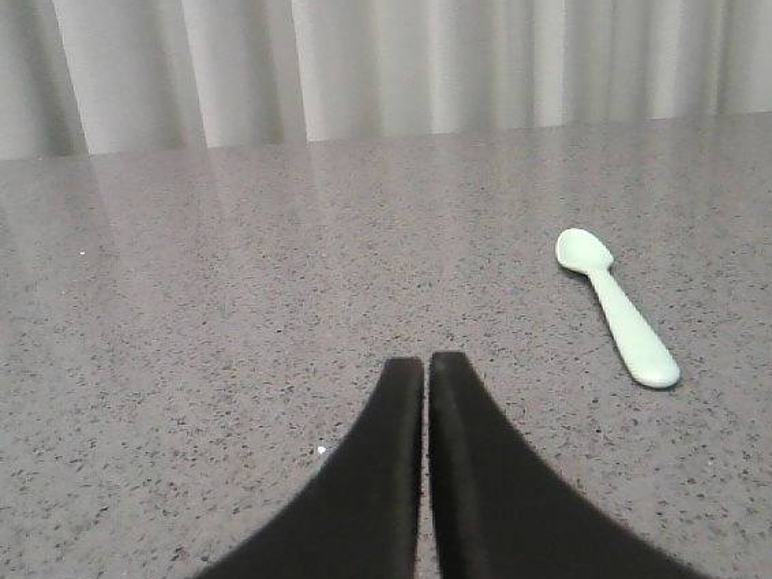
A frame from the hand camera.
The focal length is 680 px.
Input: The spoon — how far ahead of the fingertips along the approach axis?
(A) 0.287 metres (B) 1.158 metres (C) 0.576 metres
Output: (A)
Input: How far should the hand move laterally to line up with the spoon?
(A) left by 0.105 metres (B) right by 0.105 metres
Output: (B)
